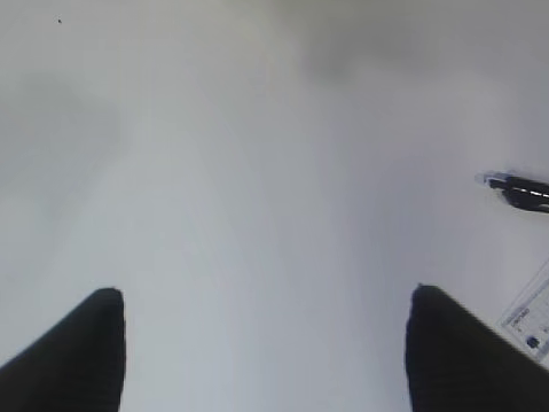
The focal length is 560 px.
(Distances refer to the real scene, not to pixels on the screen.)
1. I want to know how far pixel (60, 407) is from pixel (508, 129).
About 0.282 m.
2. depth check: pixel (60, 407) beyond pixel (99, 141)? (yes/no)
No.
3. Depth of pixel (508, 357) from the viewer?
About 0.091 m.
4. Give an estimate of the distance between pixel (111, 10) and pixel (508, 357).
About 0.276 m.
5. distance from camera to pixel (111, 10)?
About 0.300 m.
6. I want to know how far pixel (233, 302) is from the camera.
About 0.311 m.
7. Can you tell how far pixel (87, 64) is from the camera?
About 0.301 m.
